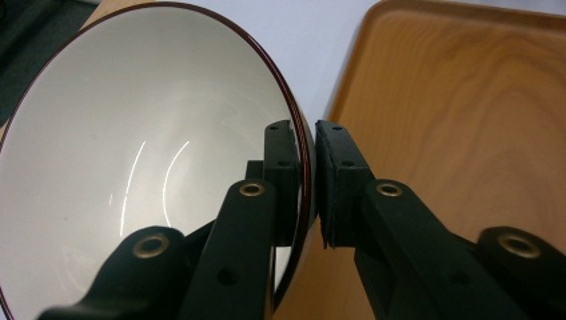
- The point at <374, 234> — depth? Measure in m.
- 0.068 meters
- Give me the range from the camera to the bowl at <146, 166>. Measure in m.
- 0.150 meters
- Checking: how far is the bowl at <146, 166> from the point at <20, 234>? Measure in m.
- 0.056 meters
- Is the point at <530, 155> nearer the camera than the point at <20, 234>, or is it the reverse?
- the point at <20, 234>
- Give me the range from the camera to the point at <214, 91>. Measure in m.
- 0.127 meters
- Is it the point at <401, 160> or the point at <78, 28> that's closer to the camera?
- the point at <401, 160>
